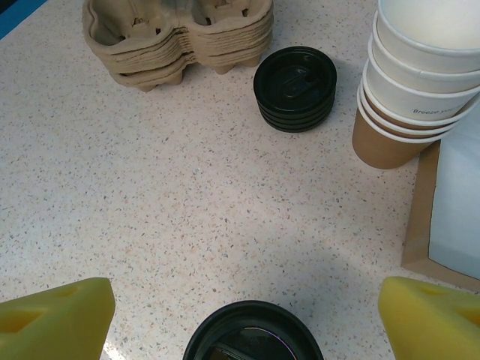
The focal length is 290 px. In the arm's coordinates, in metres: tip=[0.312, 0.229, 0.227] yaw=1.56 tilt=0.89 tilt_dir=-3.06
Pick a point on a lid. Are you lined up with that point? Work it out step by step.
Lid: pixel (247, 330)
Going straight down, the gripper lands at: (263, 303)
Offset right in the picture ≈ -0.010 m
Offset up in the picture ≈ -0.015 m
Picture right, in the arm's axes = (cos(yaw), sin(yaw)) = (cos(1.56), sin(1.56)) = (0.011, 1.000)
Picture up, in the arm's axes = (-sin(yaw), cos(yaw)) = (-1.000, 0.011)
Move = offset right · picture right + offset up · picture up = -0.010 · (0.011, 1.000) + (-0.015) · (-1.000, 0.011) = (0.015, -0.010) m
New position = tip + move = (0.312, 0.229) + (0.015, -0.010) = (0.327, 0.219) m
Length of the move = √(0.015² + (-0.010)²) = 0.018 m
Lined up (within 0.02 m)? 0.018 < 0.02, so yes
